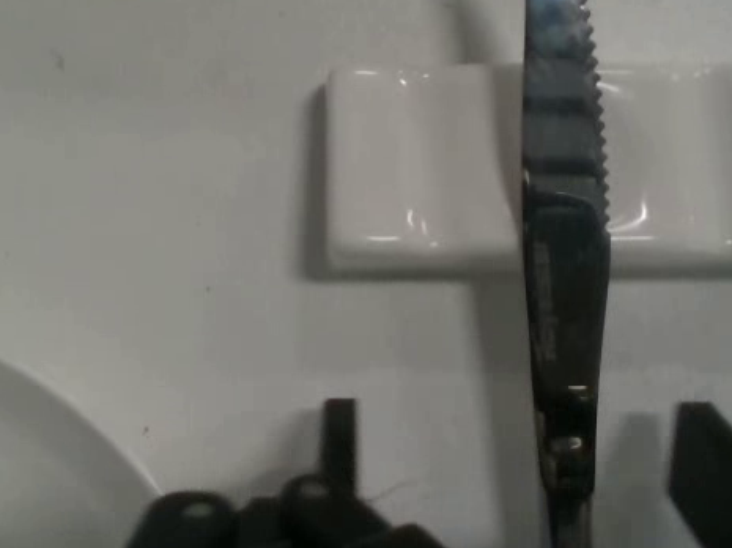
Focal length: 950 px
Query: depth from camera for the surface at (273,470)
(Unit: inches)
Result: 8.1 inches.
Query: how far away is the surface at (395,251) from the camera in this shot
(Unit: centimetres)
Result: 19.5 centimetres.
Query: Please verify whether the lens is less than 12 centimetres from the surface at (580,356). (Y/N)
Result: N.
